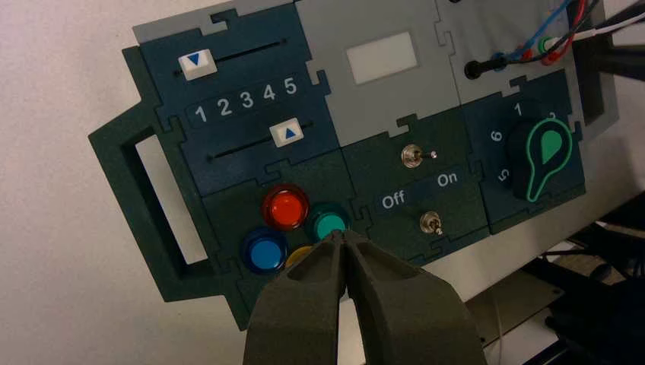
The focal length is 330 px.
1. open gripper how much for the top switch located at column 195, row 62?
~20 mm.
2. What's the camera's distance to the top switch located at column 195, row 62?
~201 mm.
